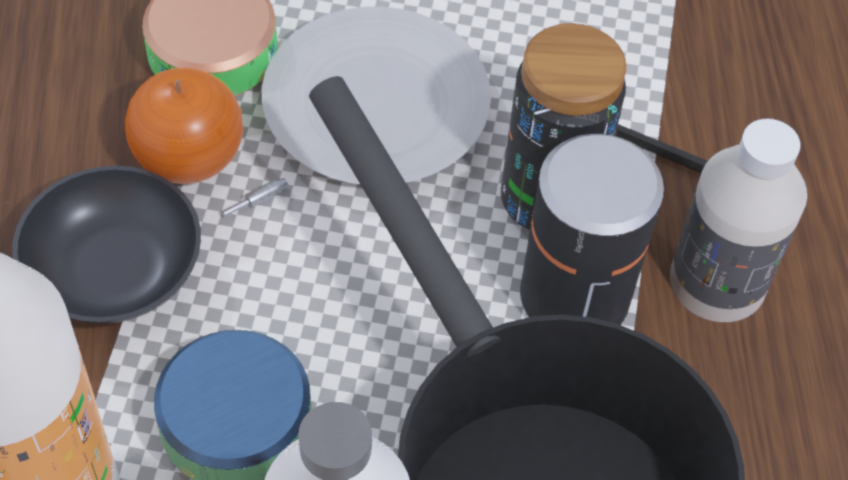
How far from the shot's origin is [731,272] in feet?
2.75

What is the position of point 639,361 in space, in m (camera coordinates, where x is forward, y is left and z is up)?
(0.782, -0.113, -0.064)

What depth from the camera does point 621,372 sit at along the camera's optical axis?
0.80 meters

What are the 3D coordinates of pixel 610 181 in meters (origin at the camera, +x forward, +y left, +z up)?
(0.787, -0.099, 0.031)

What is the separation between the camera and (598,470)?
2.702ft

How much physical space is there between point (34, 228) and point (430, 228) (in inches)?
9.87

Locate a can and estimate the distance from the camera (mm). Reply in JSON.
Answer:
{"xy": [590, 228], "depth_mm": 772}

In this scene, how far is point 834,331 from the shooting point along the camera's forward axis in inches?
34.80

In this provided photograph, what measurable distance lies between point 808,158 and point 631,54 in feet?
0.45

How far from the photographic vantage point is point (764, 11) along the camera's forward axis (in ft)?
3.35

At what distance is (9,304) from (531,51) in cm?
33.4

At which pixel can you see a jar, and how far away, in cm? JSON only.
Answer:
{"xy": [559, 104], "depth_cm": 80.7}

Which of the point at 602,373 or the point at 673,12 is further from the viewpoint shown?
the point at 673,12

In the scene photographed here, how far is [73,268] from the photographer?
0.88 metres

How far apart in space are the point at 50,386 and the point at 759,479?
0.40 m

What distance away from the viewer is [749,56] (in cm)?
100.0

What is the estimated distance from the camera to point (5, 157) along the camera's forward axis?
93.0cm

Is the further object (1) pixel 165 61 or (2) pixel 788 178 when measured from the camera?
(1) pixel 165 61

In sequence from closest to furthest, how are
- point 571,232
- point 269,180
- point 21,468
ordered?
point 21,468 < point 571,232 < point 269,180
